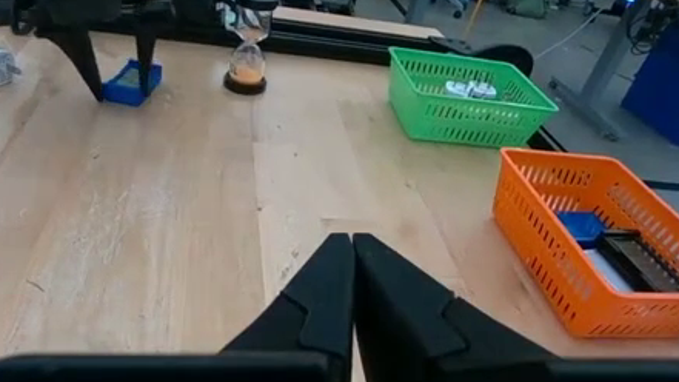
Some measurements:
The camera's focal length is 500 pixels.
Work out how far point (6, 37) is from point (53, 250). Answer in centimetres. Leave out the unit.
33.1

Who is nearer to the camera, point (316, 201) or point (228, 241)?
point (228, 241)

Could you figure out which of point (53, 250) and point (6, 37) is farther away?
point (6, 37)

